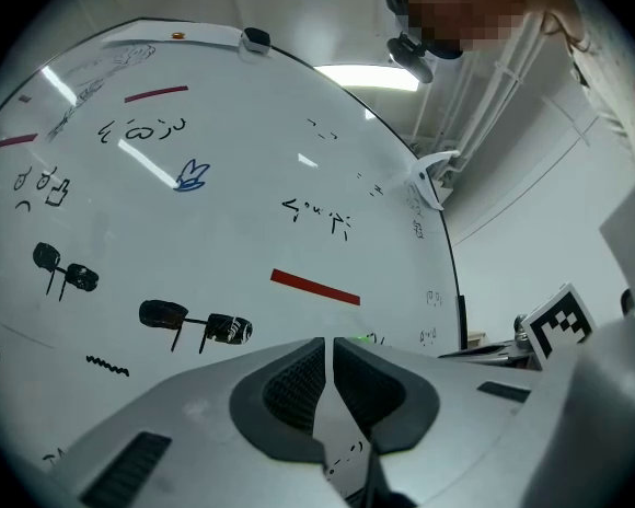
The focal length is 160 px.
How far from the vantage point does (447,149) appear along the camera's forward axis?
1638 millimetres

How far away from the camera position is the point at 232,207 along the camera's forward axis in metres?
0.131

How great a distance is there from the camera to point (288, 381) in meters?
0.067

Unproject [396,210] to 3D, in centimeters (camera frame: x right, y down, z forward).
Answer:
(15.5, -8.6, 29.9)

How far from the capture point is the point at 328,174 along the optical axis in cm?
21.3

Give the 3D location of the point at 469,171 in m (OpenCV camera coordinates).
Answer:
(2.554, -1.434, 2.019)

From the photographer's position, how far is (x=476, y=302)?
1746 mm

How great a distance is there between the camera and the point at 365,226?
22.5cm

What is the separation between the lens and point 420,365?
63mm

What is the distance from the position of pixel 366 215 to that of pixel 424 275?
190 mm

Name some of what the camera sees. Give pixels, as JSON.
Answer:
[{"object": "strip light", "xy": [366, 78]}]

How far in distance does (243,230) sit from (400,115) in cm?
264.8

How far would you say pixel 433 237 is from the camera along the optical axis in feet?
1.288

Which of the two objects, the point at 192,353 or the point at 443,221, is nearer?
the point at 192,353

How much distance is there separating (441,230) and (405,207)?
0.267 m

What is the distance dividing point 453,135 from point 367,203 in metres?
2.710

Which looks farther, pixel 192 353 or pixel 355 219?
pixel 355 219

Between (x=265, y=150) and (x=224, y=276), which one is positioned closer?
(x=224, y=276)
